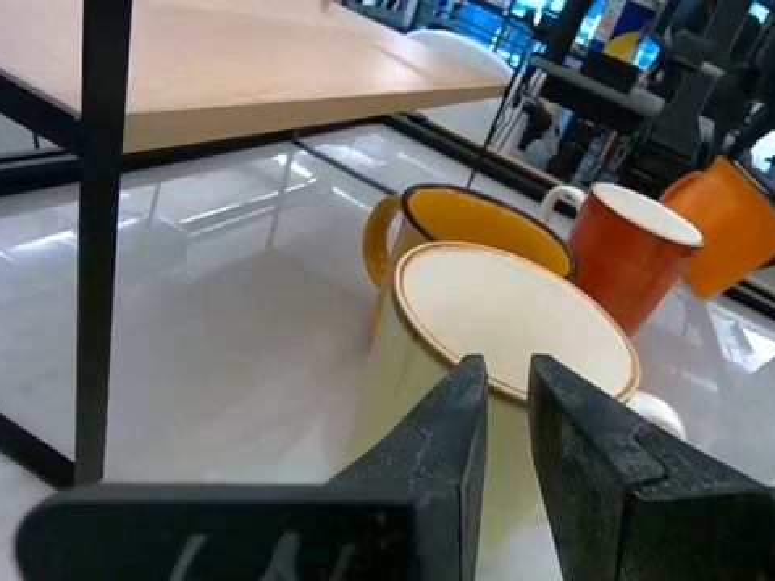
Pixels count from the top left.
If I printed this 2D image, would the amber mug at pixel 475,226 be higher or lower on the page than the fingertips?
Higher.
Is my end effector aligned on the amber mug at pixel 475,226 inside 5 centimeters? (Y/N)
Y.
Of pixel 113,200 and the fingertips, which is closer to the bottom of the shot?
The fingertips.
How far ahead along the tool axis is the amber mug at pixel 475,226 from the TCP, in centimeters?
25.9 centimeters.
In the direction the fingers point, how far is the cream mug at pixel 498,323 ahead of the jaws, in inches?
2.9 inches.
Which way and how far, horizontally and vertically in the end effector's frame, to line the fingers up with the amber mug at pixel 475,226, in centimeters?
Left: 0.2 centimeters, down: 2.3 centimeters.
